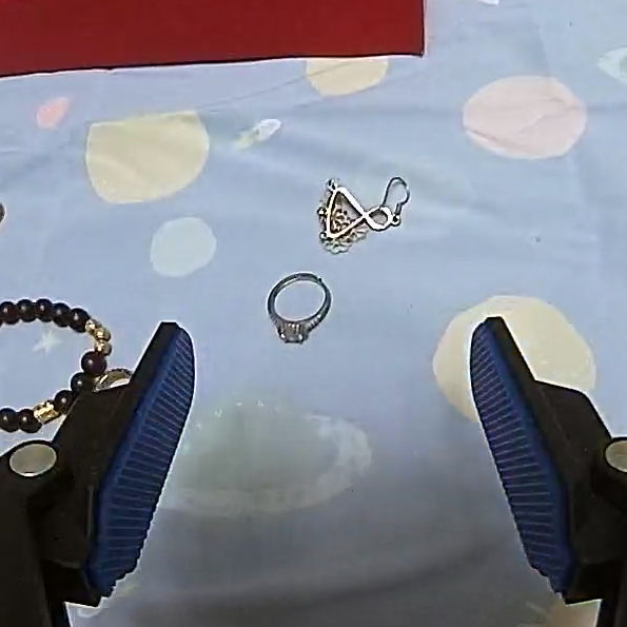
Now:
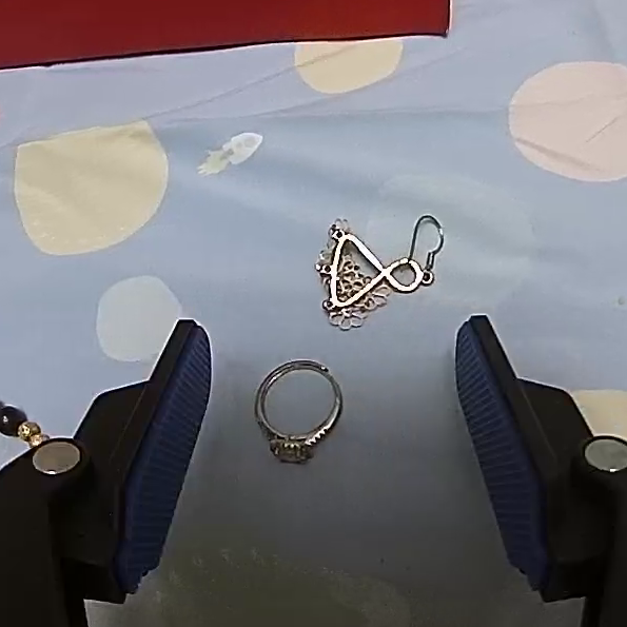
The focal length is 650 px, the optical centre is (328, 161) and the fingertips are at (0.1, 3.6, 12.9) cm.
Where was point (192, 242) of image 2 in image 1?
[225, 194]
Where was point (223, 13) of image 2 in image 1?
[249, 34]
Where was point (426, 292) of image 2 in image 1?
[394, 230]
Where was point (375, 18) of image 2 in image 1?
[367, 41]
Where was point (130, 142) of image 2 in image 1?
[181, 124]
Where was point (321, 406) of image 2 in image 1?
[315, 303]
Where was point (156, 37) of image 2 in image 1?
[195, 50]
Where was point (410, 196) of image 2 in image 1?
[386, 165]
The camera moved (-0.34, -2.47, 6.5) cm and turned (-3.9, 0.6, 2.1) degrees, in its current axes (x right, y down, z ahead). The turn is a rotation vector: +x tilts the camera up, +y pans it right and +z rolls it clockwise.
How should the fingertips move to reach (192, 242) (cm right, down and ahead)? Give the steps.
Same point in image 1: (225, 194)
Lens distortion: small
With the camera's turn undone = (225, 194) rotated by (3.9, -0.6, -2.1) degrees = (219, 154)
Parallax in y = 154 - 242 = -88 px
Pixels from centre = 154 - 161 = -7 px
Depth = (focal length * move down - pixels from centre * move ahead) / parallax = (650 * (-2.47) - (-7) * 6.5) / (-88) = (-1605.5 - (-45.5)) / (-88) = -1560 / (-88) = 17.7 cm
Right of the camera = (x - centre x) * depth / focal length = (192 - 328) * 17.7 / 650 = -3.7 cm
Down from the camera = (y - centre y) * depth / focal length = (242 - 161) * 17.7 / 650 = 2.2 cm
From the fingertips = (right, down, depth) - fingertips = (-3.7, 2.2, 17.7) - (0.1, 3.6, 12.9) = (-3.8, -1.4, 4.8) cm
Would closing now pinch that exact spot? no
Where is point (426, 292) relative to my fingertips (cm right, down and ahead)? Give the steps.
Same point in image 1: (394, 230)
Lens distortion: small
With the camera's turn undone = (394, 230) rotated by (3.9, -0.6, -2.1) degrees = (388, 183)
Parallax in y = 183 - 292 = -109 px
Pixels from centre = 183 - 161 = 22 px
Depth = (focal length * move down - pixels from centre * move ahead) / parallax = (650 * (-2.47) - 22 * 6.5) / (-109) = (-1605.5 - 143) / (-109) = -1748.5 / (-109) = 16.0 cm
Right of the camera = (x - centre x) * depth / focal length = (426 - 328) * 16.0 / 650 = 2.4 cm
Down from the camera = (y - centre y) * depth / focal length = (292 - 161) * 16.0 / 650 = 3.2 cm
From the fingertips = (right, down, depth) - fingertips = (2.4, 3.2, 16.0) - (0.1, 3.6, 12.9) = (2.3, -0.4, 3.1) cm
Would closing now pinch that exact spot? no
